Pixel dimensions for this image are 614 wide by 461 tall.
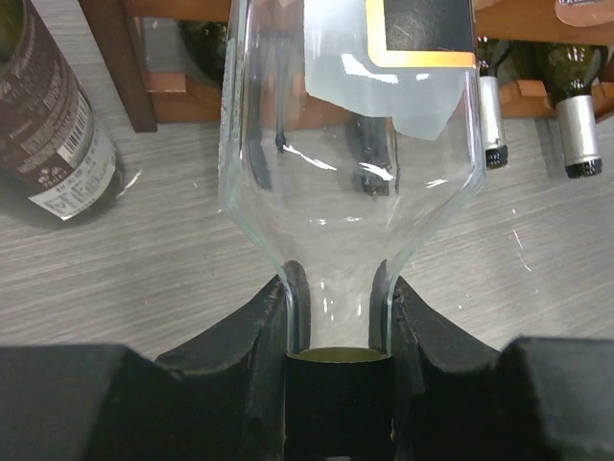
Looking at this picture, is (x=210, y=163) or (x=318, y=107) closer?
(x=318, y=107)

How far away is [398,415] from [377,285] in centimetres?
3.2

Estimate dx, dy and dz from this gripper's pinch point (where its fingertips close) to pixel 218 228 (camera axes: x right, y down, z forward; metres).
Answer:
(-0.073, -0.020, 0.149)

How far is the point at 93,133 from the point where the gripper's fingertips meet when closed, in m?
0.147

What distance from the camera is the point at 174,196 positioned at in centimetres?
29.6

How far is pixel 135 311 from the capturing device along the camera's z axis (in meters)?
0.277

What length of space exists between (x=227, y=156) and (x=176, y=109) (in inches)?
8.04

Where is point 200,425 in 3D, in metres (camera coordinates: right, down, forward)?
(-0.014, 0.027, 0.057)

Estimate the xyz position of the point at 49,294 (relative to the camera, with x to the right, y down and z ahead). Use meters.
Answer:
(-0.158, 0.039, 0.269)

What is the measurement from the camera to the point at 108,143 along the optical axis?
9.44 inches

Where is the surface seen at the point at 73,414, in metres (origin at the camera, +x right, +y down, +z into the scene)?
(-0.019, 0.015, 0.036)

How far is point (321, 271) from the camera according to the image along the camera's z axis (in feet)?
0.338

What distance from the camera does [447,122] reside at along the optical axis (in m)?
0.096

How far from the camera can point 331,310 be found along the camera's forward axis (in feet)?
0.342

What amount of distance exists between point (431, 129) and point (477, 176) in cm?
1.7

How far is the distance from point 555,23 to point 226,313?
0.267 m

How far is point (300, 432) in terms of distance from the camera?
9.6 cm

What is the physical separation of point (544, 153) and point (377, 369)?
36.2cm

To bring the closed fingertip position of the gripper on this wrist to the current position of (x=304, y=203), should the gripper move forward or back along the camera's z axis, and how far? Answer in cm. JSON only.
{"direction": "back", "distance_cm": 5.0}

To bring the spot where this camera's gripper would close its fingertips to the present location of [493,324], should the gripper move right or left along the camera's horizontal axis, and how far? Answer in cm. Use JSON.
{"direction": "right", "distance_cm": 14.3}

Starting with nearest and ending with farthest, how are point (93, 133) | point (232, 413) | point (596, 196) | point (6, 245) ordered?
point (232, 413), point (93, 133), point (6, 245), point (596, 196)

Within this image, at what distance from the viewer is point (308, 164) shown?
0.318ft

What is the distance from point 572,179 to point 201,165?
31.4 centimetres

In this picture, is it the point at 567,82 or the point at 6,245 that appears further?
the point at 567,82

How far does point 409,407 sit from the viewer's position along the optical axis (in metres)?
0.084

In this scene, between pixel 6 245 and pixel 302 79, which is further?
pixel 6 245

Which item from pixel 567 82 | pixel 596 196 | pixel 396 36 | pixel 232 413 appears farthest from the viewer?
pixel 596 196
